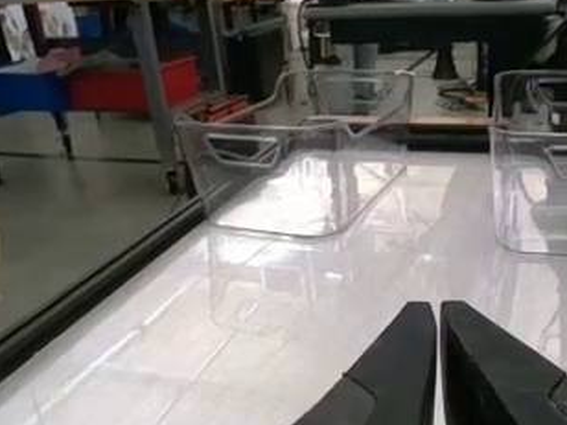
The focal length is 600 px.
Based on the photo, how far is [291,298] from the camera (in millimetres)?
460

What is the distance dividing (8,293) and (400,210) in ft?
7.375

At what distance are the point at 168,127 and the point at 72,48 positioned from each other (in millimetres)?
1068

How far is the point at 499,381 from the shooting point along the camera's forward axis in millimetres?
69

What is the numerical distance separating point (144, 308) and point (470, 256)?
0.263 metres

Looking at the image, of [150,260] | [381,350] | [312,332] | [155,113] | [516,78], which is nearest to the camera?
[381,350]

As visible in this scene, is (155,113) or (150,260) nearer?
(150,260)

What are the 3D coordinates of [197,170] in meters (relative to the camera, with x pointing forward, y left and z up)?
(0.585, 0.078, 0.040)

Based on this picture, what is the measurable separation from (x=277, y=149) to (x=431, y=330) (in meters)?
0.451

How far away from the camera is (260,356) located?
0.397 m

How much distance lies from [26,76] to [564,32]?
3.371 m

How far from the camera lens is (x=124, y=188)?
3.466m

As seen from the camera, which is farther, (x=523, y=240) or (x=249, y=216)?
(x=249, y=216)

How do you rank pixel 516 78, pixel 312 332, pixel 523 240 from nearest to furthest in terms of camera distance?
pixel 312 332 < pixel 523 240 < pixel 516 78

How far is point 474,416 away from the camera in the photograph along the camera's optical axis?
0.076m

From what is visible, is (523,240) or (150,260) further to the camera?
(150,260)

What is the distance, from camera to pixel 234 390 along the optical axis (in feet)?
1.209

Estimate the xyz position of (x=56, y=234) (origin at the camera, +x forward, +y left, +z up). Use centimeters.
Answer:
(297.2, 103.8, -10.5)

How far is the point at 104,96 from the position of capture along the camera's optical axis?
336.7 centimetres

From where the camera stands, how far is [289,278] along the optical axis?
0.489m

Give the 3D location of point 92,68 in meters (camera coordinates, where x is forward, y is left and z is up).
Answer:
(3.397, 0.998, 0.765)

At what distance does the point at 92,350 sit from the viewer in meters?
0.432

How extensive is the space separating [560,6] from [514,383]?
0.993m
